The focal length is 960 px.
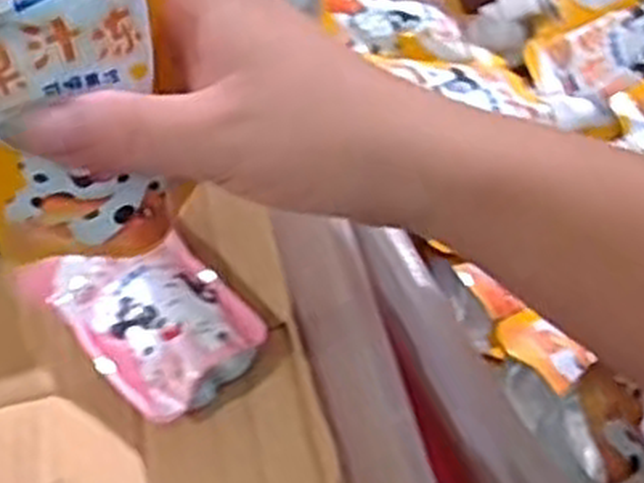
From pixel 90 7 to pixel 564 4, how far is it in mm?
297

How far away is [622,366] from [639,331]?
0.01 metres

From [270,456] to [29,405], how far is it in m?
0.11

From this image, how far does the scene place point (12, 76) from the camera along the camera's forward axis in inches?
9.46

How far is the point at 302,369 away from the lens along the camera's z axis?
42.1 cm

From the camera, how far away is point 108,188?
267mm

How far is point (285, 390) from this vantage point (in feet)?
1.38

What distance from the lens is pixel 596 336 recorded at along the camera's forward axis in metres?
0.27

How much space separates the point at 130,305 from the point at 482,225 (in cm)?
21.2

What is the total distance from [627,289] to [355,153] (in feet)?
0.27

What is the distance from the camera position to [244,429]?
1.361ft

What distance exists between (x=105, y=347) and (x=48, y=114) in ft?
0.66

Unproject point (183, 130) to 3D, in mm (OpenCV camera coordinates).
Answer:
(-34, -28, 241)

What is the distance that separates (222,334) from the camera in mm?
415

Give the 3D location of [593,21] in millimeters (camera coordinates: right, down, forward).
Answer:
(132, -107, 450)

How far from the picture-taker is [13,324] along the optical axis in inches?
17.82

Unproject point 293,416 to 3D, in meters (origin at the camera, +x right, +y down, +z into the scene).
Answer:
(-0.011, 0.071, 0.411)

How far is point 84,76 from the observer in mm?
246
